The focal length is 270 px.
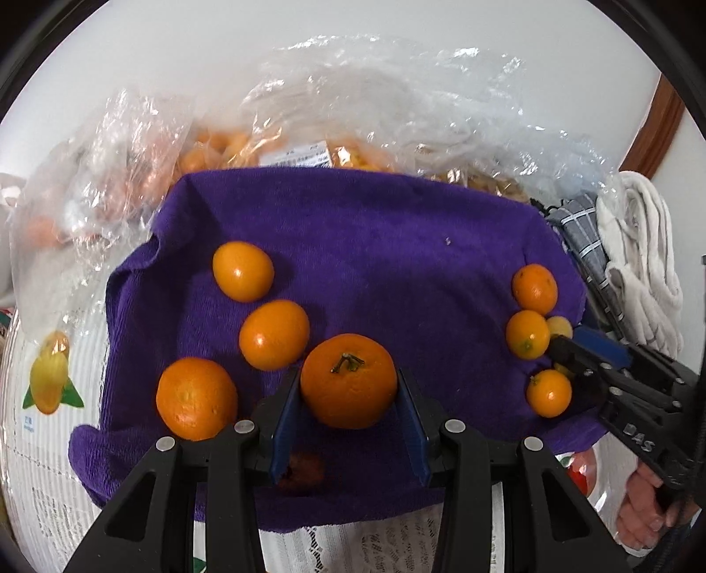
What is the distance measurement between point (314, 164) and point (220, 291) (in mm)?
119

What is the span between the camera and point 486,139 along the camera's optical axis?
0.20 metres

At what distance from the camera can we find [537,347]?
0.14 metres

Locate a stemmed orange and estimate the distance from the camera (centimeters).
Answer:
(348, 381), 9.8 centimeters

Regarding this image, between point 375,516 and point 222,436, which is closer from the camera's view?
point 222,436

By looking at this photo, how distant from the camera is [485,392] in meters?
0.14

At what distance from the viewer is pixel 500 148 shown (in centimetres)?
19.4

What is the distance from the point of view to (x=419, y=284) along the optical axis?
0.584ft

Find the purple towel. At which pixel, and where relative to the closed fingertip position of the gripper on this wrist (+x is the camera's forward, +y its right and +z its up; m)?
[375, 246], offset (0.059, 0.019, 0.077)

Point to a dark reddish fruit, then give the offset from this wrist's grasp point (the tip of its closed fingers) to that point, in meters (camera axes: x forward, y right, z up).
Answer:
(302, 472), offset (-0.036, -0.019, -0.033)

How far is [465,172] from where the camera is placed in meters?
0.21

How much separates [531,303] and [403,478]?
0.15 m

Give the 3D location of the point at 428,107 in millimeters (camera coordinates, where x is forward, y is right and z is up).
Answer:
(198, 75, 188)

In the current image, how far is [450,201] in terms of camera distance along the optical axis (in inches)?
7.97

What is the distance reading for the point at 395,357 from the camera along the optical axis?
0.485 ft

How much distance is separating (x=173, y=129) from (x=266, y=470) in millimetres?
240

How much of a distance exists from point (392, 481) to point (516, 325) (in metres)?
0.12

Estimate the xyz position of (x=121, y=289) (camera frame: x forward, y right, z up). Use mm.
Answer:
(107, -122, 9)

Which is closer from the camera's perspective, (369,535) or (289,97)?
(369,535)

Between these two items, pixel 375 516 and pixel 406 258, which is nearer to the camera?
pixel 375 516
